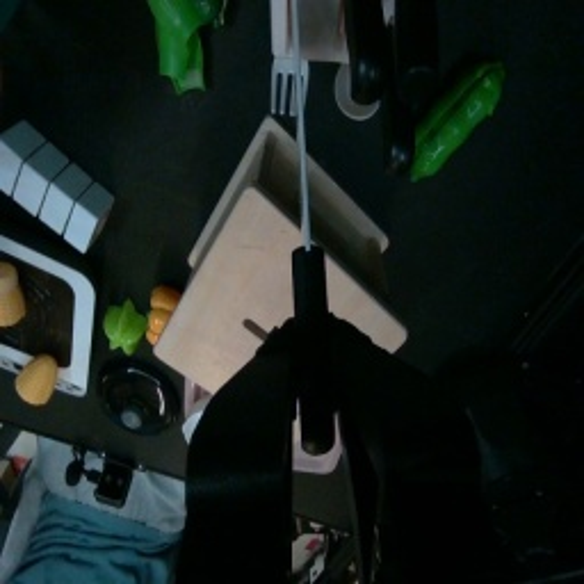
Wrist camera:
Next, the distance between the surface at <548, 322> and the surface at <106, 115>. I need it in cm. Approx. 46.1 centimeters.
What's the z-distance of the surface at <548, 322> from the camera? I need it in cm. Approx. 37.7 centimeters.
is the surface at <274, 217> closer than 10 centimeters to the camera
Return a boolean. False
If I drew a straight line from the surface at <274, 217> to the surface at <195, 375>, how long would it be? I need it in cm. Approx. 13.6 centimeters.
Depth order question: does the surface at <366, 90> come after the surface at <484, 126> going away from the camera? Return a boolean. False
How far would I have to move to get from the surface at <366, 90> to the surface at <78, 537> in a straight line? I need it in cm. Approx. 92.5 centimeters.
